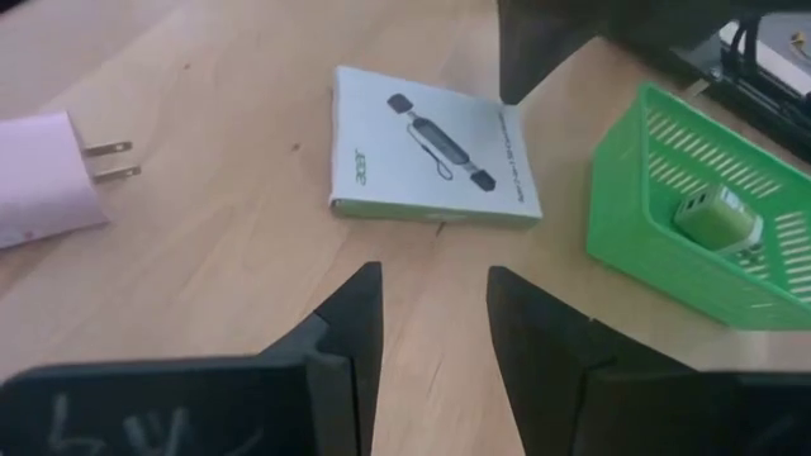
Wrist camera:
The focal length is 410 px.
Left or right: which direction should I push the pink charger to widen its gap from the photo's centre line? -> Left.
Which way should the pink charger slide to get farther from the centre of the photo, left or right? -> Left.
